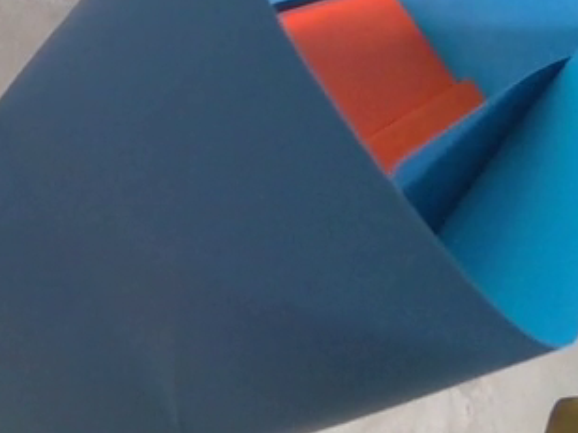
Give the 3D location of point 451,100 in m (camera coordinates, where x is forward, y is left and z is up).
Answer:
(0.215, -0.045, 0.033)

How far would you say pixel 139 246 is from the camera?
10.8 centimetres

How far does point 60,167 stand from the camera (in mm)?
113

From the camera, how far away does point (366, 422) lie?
14.07 inches

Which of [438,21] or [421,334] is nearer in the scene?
[421,334]

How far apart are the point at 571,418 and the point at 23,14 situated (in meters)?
0.308

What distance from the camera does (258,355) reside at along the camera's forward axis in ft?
0.342

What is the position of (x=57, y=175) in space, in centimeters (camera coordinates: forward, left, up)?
(11.4, 3.7, 0.7)

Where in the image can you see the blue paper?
[137, 231]

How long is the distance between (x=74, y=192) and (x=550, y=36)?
0.482ft

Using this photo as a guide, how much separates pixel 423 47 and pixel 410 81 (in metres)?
0.015

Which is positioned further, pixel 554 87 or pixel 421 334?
pixel 554 87

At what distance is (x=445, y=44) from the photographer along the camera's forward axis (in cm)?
22.2

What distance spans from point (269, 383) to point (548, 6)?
0.478 ft

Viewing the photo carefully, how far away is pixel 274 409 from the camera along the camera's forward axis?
0.363 feet

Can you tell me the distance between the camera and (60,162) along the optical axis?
0.369 ft

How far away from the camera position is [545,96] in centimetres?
13.9

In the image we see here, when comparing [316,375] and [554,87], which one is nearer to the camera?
[316,375]
